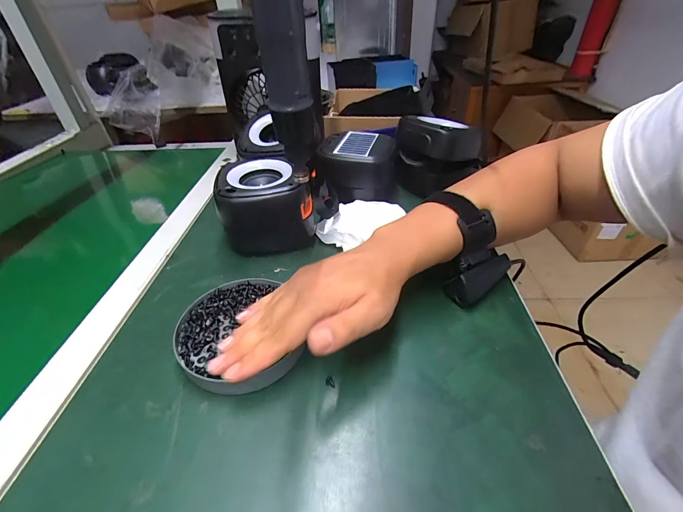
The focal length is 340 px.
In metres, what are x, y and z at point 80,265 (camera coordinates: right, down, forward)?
(-0.737, 0.027, 0.948)

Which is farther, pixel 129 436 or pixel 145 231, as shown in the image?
pixel 145 231

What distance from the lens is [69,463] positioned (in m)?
0.233

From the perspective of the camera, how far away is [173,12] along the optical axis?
1.311 metres

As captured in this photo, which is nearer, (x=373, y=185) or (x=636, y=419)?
(x=636, y=419)

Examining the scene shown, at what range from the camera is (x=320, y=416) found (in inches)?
10.08

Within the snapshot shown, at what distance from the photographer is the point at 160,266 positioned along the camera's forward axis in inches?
15.60

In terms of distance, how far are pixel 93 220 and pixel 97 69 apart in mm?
466

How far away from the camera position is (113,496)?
217mm

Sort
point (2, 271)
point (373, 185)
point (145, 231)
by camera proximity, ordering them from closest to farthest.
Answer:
point (373, 185)
point (2, 271)
point (145, 231)

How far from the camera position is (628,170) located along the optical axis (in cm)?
25.0

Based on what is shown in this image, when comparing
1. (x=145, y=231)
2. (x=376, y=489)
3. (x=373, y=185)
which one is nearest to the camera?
(x=376, y=489)

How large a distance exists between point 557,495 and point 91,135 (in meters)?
1.090

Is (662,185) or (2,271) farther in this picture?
(2,271)

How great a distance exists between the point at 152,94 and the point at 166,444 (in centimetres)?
95.4

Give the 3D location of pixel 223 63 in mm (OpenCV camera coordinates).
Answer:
(-188, -307, 537)

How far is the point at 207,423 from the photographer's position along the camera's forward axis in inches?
9.95

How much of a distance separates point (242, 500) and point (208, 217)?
0.361m

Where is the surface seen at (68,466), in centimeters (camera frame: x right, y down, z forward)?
(-18.7, 14.5, 23.1)

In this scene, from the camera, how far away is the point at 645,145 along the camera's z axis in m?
0.241

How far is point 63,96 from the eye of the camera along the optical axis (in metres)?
0.771

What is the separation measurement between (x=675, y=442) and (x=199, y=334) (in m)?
0.360

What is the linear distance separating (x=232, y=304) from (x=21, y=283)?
0.910 metres
